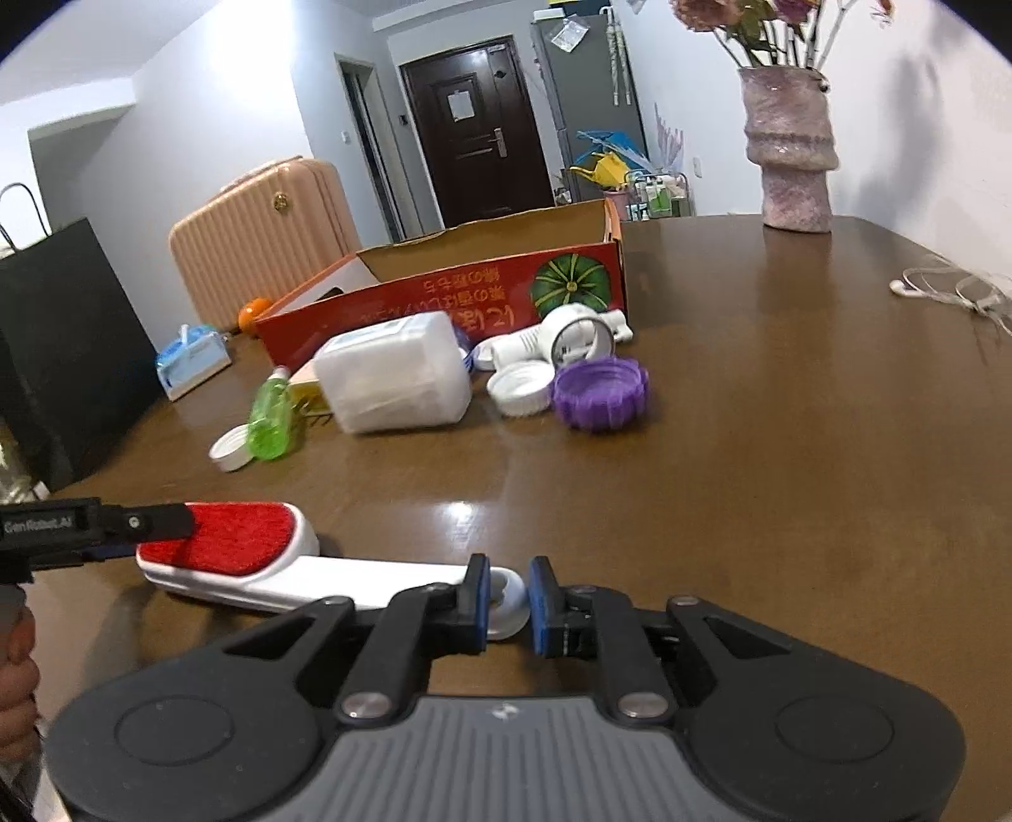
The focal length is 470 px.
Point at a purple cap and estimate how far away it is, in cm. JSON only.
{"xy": [595, 395], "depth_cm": 24.0}
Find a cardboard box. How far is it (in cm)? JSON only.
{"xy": [497, 275], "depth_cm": 32.4}
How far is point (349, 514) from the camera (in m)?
0.242
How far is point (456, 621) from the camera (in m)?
0.100
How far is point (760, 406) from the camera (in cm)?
23.4
